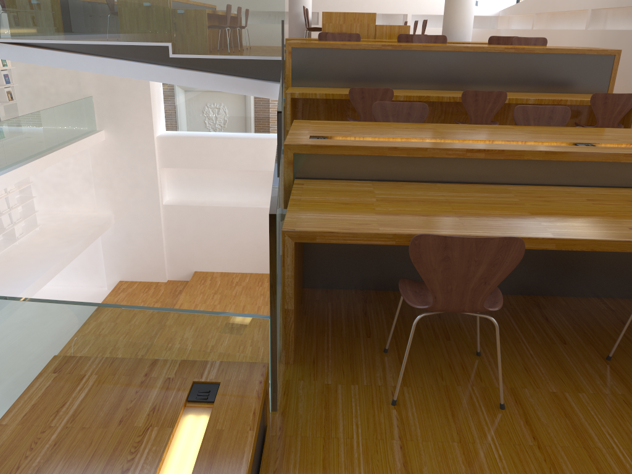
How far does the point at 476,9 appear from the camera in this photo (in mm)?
11531

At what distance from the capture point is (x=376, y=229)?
6.95 ft

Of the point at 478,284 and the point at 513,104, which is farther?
the point at 513,104

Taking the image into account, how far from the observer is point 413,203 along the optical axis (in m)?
2.45

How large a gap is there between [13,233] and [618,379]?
1176 cm

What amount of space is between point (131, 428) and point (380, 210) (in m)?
1.30

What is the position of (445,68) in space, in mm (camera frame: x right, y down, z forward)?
(1257, -1634, 5297)

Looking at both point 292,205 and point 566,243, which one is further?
point 292,205

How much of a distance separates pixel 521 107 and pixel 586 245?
6.38 ft

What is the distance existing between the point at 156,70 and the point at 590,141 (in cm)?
646

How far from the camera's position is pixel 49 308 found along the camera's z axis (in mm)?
1953

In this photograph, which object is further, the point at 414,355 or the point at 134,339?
the point at 414,355

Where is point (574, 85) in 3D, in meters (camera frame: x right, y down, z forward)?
(2.52, -1.47, 5.32)

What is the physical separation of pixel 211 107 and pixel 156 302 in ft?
15.5

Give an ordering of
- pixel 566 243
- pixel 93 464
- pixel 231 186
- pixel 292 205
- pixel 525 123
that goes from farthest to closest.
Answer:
pixel 231 186, pixel 525 123, pixel 292 205, pixel 566 243, pixel 93 464

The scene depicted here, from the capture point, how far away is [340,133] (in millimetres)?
3059

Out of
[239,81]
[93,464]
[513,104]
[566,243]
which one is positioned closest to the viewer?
[93,464]

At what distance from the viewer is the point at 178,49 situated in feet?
25.4

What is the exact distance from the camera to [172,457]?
1.52 metres

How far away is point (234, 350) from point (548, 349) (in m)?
1.44

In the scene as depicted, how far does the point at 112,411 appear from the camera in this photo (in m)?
1.66

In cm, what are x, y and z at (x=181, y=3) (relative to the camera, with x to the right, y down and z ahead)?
(-185, -321, 752)

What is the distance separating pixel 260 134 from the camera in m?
12.9
